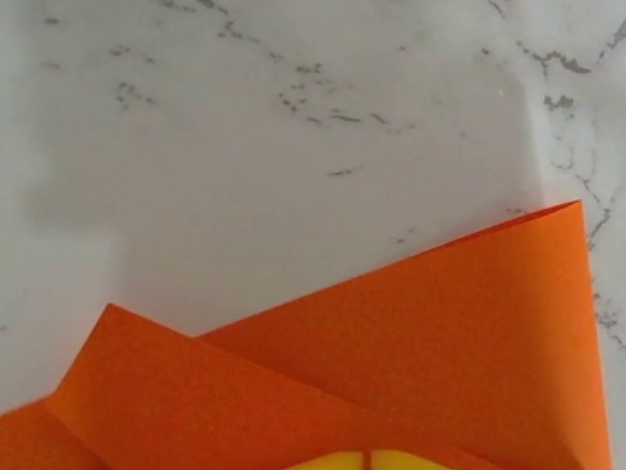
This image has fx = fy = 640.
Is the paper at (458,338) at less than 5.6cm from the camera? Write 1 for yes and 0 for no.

0

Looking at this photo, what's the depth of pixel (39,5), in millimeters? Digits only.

70

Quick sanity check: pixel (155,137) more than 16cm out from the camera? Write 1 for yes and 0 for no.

0

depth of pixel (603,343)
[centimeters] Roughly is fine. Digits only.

11

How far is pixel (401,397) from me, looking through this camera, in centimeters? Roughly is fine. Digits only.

9

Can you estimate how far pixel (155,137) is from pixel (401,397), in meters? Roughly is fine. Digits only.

0.05

